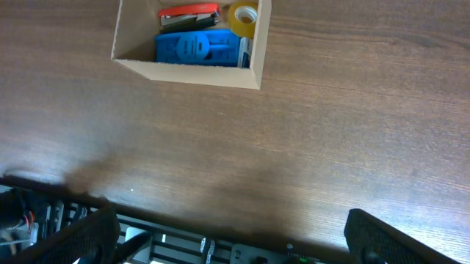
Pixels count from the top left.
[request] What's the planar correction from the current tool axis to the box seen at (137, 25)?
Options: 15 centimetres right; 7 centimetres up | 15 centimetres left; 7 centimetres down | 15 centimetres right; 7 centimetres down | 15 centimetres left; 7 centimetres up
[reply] 15 centimetres left; 7 centimetres up
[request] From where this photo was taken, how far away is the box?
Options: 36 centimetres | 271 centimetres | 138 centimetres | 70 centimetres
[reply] 36 centimetres
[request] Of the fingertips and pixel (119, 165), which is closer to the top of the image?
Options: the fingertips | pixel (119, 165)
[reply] pixel (119, 165)
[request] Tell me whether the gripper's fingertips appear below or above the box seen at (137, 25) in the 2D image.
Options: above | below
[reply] below
